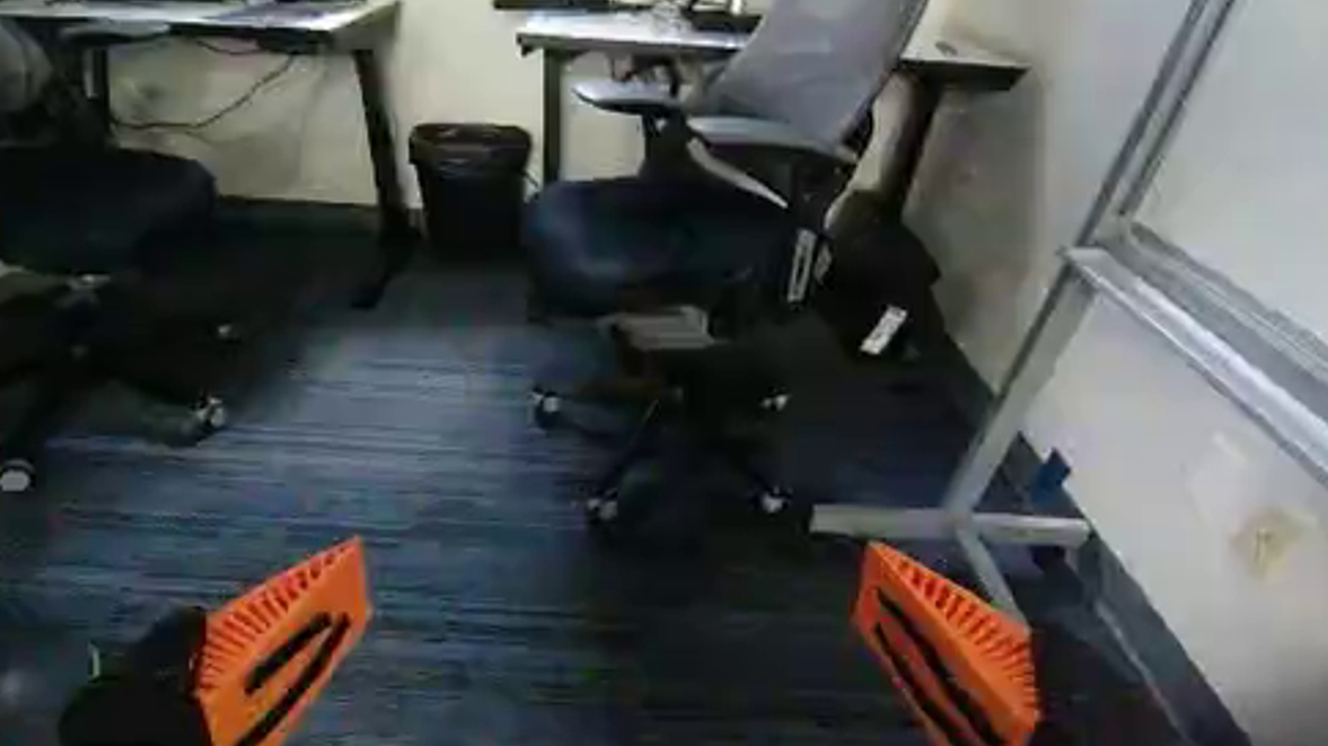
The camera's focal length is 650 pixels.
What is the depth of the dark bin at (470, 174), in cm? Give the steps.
Physical size ≈ 41.5 cm
Opposite edges: (470, 124), (470, 256)
Size in pixels = 256 − 124 = 132 px
Distance = focal length × physical size ÷ size in pixels = 650 × 41.5 ÷ 132 = 204.4 cm
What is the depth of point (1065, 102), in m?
1.442
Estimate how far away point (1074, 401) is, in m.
1.364
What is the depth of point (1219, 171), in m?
0.751
